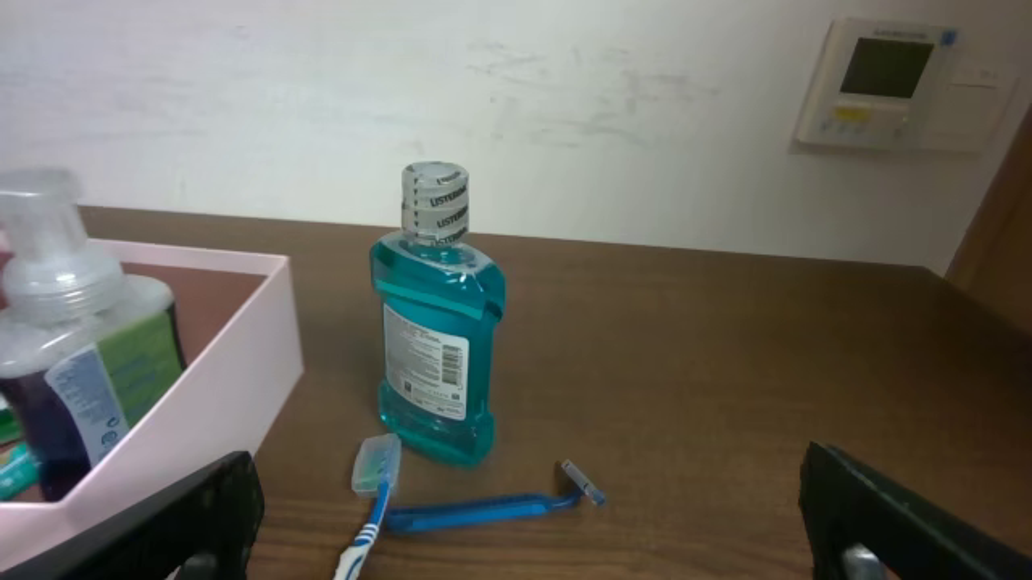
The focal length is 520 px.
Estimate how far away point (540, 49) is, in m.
0.530
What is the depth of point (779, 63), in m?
0.537
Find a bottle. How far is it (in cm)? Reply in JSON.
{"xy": [439, 282], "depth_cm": 25.1}
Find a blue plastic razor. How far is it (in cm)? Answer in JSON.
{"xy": [407, 521], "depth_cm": 26.8}
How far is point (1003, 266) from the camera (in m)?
0.594
